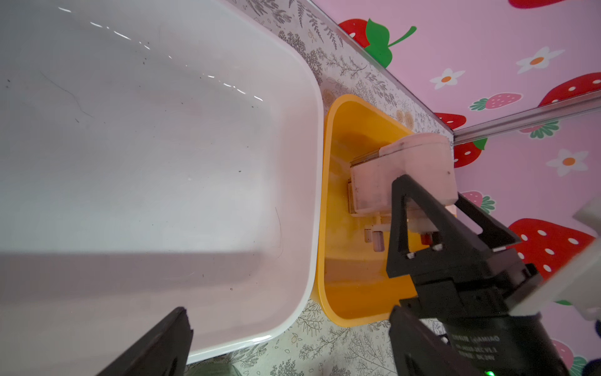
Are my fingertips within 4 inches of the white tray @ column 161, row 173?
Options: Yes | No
No
